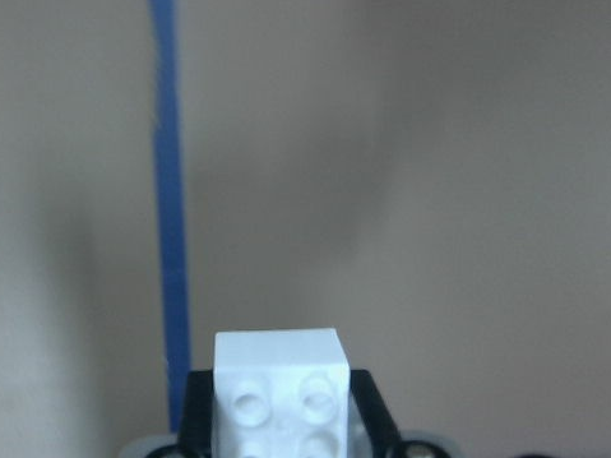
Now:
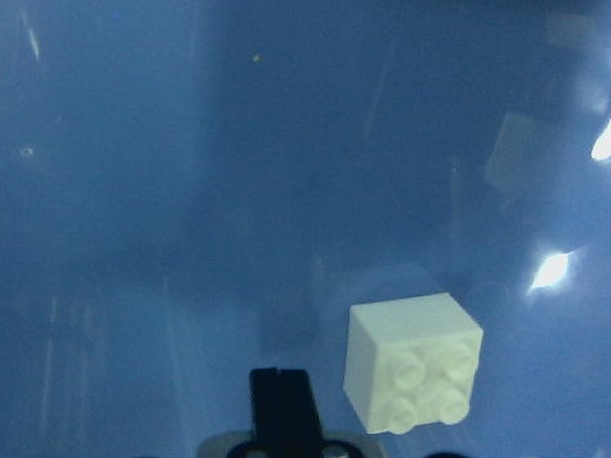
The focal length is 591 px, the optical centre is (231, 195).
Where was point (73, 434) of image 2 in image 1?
out of view
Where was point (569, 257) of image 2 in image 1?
out of view
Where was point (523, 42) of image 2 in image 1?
out of view
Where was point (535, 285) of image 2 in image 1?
out of view
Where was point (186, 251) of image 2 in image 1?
out of view
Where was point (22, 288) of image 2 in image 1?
out of view
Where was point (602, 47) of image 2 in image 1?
out of view
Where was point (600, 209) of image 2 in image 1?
out of view
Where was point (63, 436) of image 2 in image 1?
out of view
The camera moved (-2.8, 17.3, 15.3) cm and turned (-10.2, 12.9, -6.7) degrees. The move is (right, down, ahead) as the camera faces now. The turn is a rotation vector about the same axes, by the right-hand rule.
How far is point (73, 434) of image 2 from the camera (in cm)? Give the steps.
In image 1: out of view, so can't triangulate
Depth ≈ 17.3 cm
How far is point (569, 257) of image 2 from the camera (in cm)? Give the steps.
In image 1: out of view, so can't triangulate
Depth ≈ 18.6 cm
